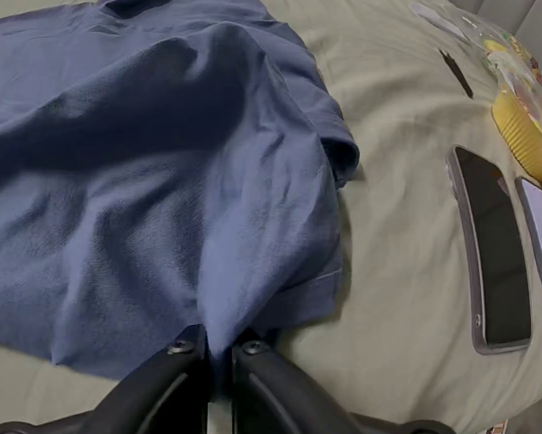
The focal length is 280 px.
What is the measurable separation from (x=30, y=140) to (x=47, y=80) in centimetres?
7.9

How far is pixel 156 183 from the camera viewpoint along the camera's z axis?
13.4 centimetres

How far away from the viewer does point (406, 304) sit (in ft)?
0.482

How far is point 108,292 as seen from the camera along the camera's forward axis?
0.354 feet

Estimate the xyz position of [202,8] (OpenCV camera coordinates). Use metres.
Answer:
(-0.055, -0.191, 0.208)

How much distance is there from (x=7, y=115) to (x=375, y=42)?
366 millimetres

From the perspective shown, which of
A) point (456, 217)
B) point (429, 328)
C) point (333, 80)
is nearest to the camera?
point (429, 328)

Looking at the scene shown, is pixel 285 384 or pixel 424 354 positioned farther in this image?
pixel 424 354

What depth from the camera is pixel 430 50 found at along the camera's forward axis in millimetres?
320

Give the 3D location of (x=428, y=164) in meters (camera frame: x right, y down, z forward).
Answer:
(0.126, -0.040, 0.202)

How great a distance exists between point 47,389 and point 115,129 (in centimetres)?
14.1

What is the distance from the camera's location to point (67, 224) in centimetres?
11.6

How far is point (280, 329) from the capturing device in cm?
12.5

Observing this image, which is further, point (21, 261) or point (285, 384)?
point (21, 261)

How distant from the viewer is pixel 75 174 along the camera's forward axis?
0.418 ft

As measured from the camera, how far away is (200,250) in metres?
0.128

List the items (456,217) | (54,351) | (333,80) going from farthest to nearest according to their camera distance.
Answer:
(333,80), (456,217), (54,351)

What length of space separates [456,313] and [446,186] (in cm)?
9.7

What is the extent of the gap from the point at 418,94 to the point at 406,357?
23.6 cm

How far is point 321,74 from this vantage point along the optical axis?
217mm

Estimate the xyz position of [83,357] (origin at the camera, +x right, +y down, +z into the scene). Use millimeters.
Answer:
(-82, 66, 99)

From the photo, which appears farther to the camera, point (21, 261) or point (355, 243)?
point (355, 243)
